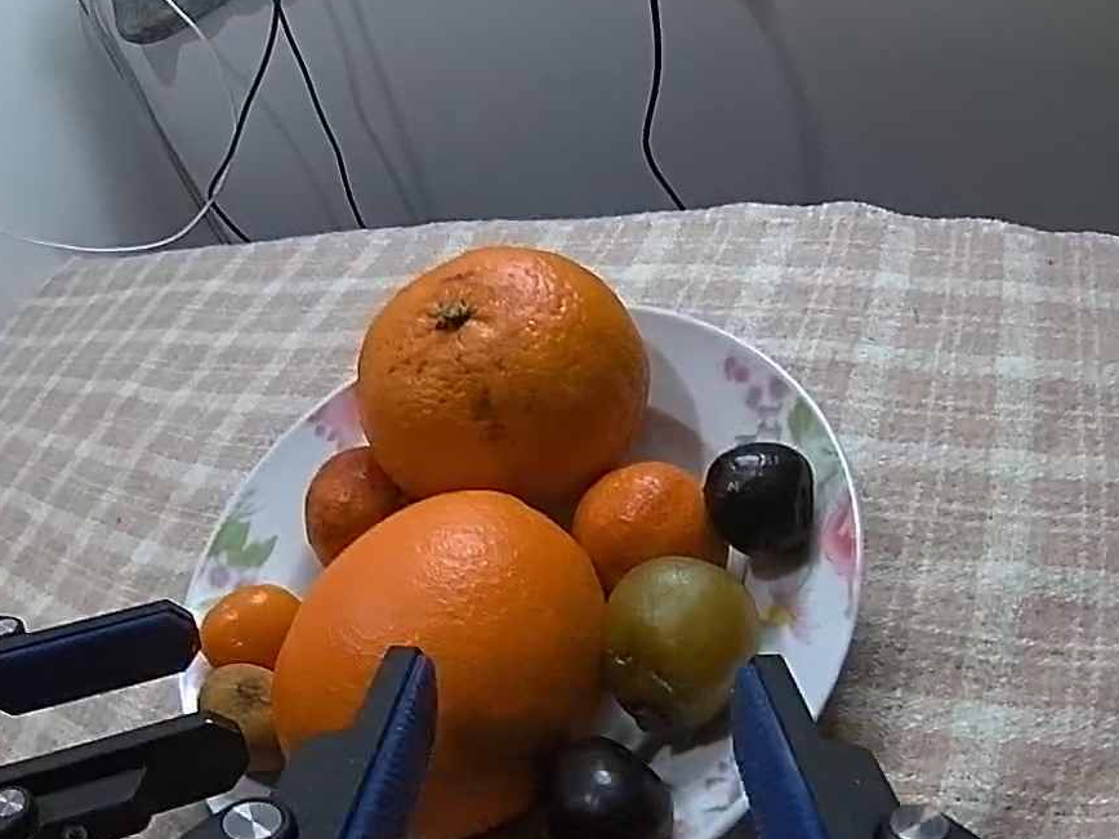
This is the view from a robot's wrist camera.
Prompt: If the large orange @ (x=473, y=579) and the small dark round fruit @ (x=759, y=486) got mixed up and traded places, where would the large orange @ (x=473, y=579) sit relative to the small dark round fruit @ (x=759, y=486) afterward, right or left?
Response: Right

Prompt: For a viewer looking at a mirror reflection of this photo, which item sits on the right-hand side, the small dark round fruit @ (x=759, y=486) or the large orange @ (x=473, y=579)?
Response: The large orange

